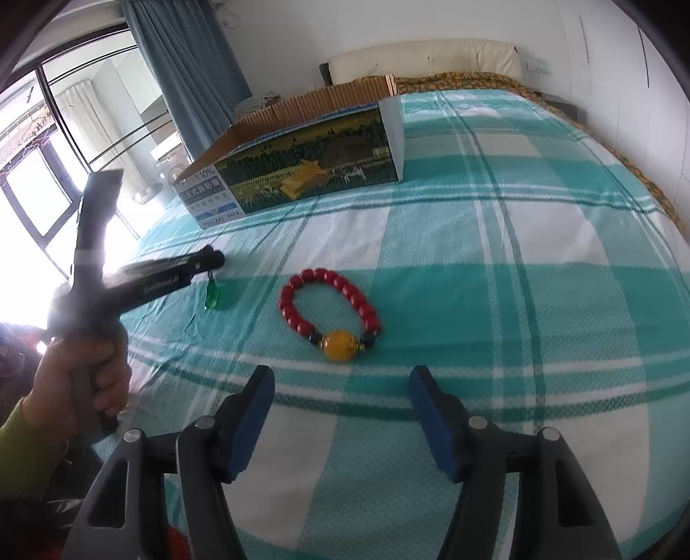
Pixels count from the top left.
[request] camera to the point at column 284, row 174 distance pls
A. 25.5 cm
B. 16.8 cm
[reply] A. 25.5 cm
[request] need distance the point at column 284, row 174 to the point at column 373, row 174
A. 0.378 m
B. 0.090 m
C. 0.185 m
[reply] B. 0.090 m
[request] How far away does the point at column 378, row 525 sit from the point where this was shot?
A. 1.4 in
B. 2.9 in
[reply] B. 2.9 in
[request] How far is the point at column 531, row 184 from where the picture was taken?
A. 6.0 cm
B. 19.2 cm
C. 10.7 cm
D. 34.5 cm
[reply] B. 19.2 cm
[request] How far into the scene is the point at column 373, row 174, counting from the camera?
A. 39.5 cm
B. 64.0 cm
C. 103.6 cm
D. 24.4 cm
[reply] D. 24.4 cm
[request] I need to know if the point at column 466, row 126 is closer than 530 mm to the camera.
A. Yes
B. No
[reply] A. Yes
